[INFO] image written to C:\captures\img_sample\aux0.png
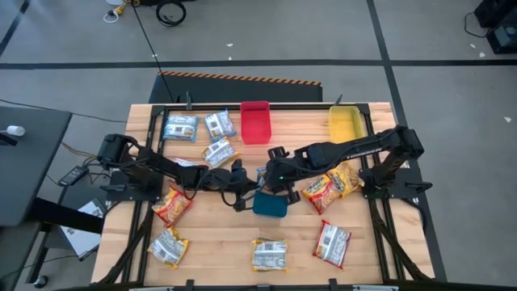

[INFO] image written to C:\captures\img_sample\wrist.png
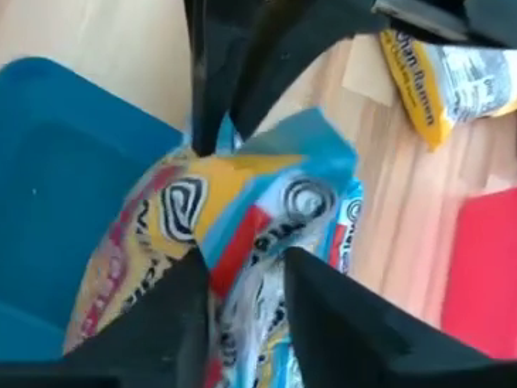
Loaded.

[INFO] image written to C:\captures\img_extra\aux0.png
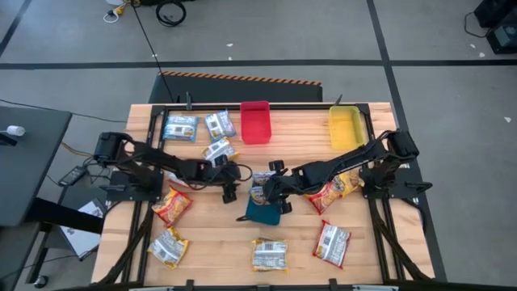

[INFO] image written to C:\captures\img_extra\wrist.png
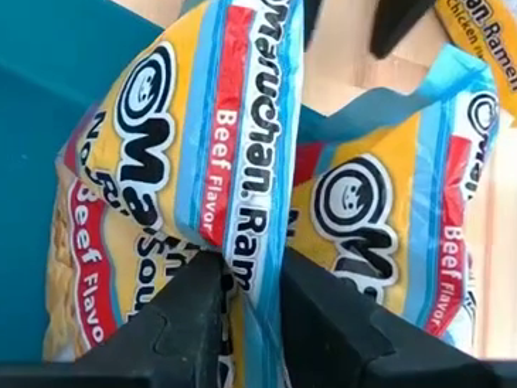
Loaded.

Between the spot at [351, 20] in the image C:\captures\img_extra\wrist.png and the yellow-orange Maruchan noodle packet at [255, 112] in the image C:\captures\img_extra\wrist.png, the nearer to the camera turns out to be the yellow-orange Maruchan noodle packet at [255, 112] in the image C:\captures\img_extra\wrist.png.
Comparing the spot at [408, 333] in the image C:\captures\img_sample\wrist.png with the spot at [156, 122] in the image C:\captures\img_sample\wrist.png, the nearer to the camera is the spot at [408, 333] in the image C:\captures\img_sample\wrist.png.
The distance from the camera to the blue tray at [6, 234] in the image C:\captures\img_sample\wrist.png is 241 millimeters.
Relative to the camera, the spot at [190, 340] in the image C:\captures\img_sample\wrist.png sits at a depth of 68 millimeters.
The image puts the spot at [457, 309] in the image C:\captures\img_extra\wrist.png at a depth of 108 millimeters.
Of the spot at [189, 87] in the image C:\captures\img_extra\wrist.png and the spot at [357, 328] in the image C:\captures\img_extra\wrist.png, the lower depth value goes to the spot at [357, 328] in the image C:\captures\img_extra\wrist.png.
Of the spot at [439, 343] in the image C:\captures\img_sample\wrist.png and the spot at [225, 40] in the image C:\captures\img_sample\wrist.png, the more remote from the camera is the spot at [225, 40] in the image C:\captures\img_sample\wrist.png.
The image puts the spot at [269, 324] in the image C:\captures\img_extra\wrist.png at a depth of 91 millimeters.
